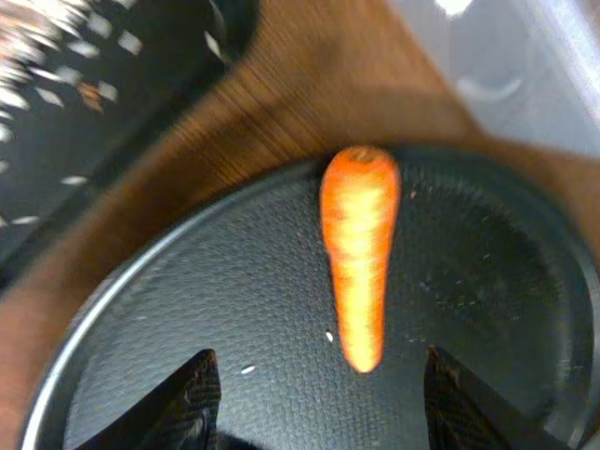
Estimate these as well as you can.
Distance between pixel column 424, row 64 and pixel column 305, row 403 please
Measure in metres. Just the number.

0.200

Could you tell me how far apart pixel column 565, row 334 and pixel column 323, row 173 really are? Measure in metres. Just the number.

0.225

Tell me which of pixel column 424, row 64 and pixel column 38, row 26 sits nearer to the lens.

pixel column 38, row 26

So how far is pixel column 31, row 388 from pixel column 38, row 26? Measure in metres. Just the number.

0.160

Check if pixel column 565, row 334 is closer to camera than pixel column 11, row 234. Reply YES or NO.

NO.

